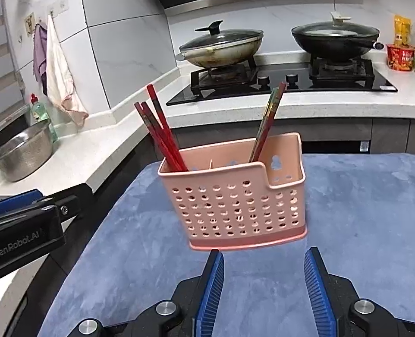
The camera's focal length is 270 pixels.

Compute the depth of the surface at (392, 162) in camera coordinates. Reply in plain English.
In camera coordinates, the surface at (392, 162) has a depth of 0.456 metres.
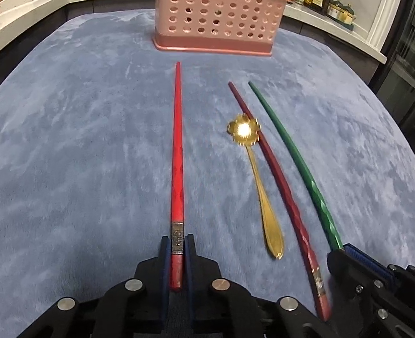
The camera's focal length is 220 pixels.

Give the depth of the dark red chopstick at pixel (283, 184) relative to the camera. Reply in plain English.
The dark red chopstick at pixel (283, 184) sits 0.163 metres from the camera.
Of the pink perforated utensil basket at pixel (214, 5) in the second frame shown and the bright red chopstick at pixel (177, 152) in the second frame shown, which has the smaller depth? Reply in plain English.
When the pink perforated utensil basket at pixel (214, 5) in the second frame shown and the bright red chopstick at pixel (177, 152) in the second frame shown are compared by distance to the camera, the closer is the bright red chopstick.
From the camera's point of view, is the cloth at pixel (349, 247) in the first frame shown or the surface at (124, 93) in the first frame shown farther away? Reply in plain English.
Of the surface at (124, 93) in the first frame shown and the cloth at pixel (349, 247) in the first frame shown, the camera is farther from the surface at (124, 93) in the first frame shown.
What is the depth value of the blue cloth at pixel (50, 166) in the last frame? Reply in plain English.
Seen from the camera, the blue cloth at pixel (50, 166) in the last frame lies at a depth of 0.138 metres.
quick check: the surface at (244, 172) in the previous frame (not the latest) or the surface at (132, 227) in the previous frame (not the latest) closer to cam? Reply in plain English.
From the camera's viewpoint, the closer of the surface at (244, 172) in the previous frame (not the latest) and the surface at (132, 227) in the previous frame (not the latest) is the surface at (244, 172) in the previous frame (not the latest).
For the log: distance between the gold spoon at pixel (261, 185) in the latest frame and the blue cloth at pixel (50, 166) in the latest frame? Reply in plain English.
Between the gold spoon at pixel (261, 185) in the latest frame and the blue cloth at pixel (50, 166) in the latest frame, the distance is 0.162 metres.
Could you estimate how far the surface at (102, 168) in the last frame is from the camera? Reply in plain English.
Measured from the camera, the surface at (102, 168) in the last frame is 0.146 metres away.
